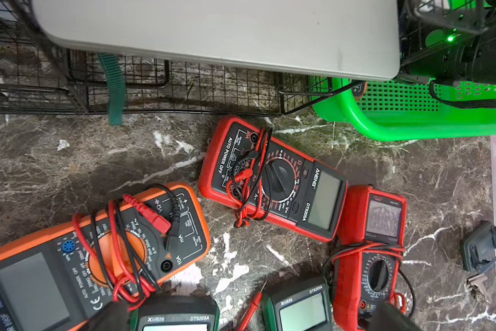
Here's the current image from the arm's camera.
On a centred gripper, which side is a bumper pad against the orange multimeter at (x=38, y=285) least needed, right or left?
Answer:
right
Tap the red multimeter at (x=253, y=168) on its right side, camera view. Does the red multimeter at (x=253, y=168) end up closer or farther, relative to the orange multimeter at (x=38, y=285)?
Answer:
closer
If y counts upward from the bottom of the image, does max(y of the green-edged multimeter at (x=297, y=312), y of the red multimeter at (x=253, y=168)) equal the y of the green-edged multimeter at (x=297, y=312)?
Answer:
no
